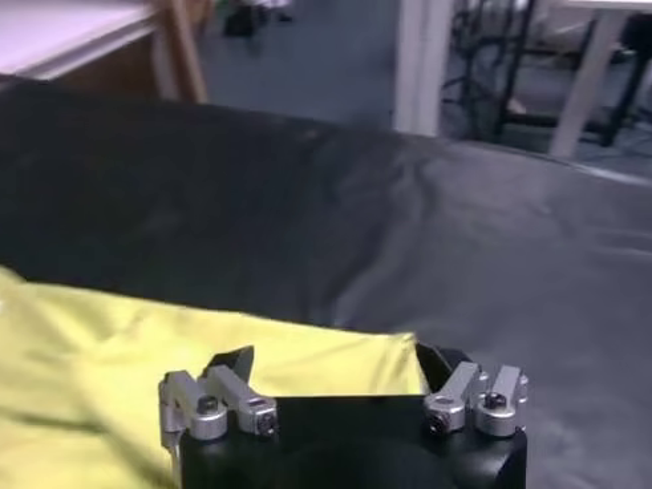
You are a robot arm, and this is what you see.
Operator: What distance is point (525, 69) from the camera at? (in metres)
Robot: ~2.884 metres
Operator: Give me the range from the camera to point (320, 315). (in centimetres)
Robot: ~34.4 centimetres
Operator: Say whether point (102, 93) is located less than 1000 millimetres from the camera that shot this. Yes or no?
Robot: yes
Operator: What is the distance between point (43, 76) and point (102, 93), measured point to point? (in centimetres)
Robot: ~33.0 centimetres
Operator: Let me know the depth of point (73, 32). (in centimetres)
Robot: ~97.3 centimetres
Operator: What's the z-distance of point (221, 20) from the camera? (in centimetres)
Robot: ~385.1 centimetres
